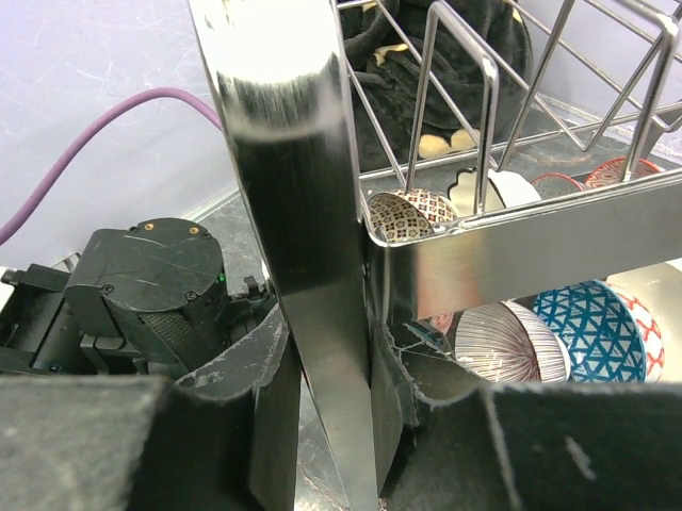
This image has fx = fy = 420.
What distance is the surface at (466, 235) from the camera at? It's roughly 100 millimetres from the lens.
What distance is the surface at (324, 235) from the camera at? It's roughly 91 millimetres from the lens.
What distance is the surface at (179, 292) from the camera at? It's roughly 184 millimetres from the lens.
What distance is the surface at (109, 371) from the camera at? It's roughly 217 millimetres from the lens.
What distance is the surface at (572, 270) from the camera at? It's roughly 114 millimetres from the lens.
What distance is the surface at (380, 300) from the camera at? It's roughly 110 millimetres from the lens.
